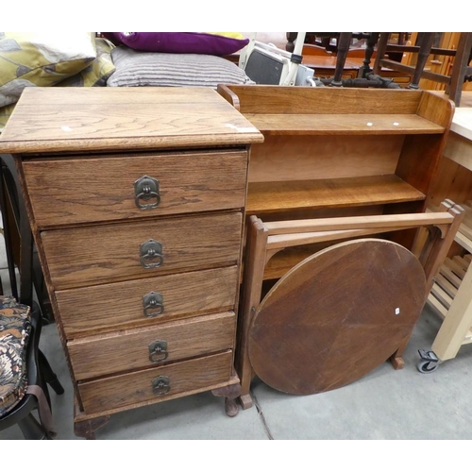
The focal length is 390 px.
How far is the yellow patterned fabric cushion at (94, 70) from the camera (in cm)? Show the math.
Edge pixels: (104, 38), (64, 86)
Actual size ~ 22.4 cm
Size in pixels = sqrt((104 - 64)**2 + (86 - 38)**2) = 62 px
Distance from the camera = focal length * actual size / size in pixels = 390 * 22.4 / 62 = 140.9 cm
